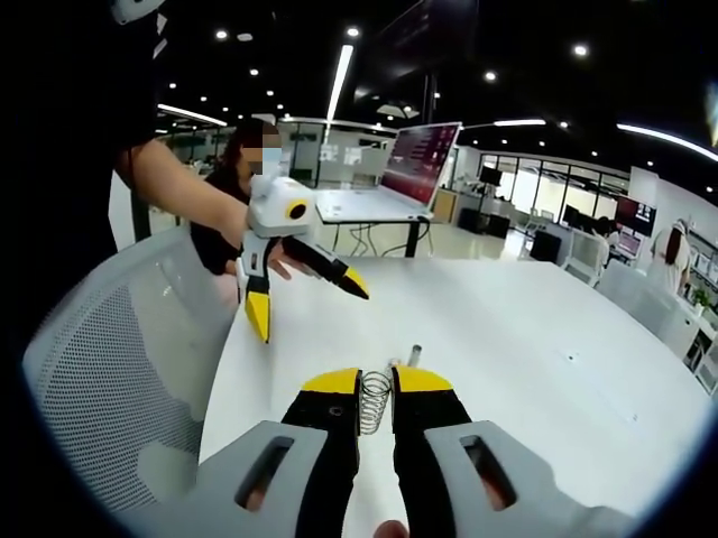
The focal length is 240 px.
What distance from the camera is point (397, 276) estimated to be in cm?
57.8

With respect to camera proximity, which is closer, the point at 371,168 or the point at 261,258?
the point at 261,258

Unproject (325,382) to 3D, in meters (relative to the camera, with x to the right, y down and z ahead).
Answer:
(-0.017, 0.049, 0.088)

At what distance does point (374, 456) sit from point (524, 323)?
0.421 metres

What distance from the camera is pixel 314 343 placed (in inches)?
12.92

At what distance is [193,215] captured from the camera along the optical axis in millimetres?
263

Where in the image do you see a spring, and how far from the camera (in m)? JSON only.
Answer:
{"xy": [376, 402], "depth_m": 0.113}

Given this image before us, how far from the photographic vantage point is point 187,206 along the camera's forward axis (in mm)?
252

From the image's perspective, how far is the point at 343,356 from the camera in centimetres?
31.2

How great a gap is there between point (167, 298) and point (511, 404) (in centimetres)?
46.6

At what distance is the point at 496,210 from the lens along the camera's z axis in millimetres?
4779

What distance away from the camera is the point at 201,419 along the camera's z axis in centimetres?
18.1

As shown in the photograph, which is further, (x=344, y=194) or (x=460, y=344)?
(x=344, y=194)

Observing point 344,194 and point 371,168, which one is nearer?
point 344,194

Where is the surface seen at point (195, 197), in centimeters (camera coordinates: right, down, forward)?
(-23.6, -9.1, 25.4)

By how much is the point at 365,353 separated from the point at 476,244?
4.099 metres

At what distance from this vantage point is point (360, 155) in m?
5.242

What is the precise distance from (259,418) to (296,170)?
5.845 m
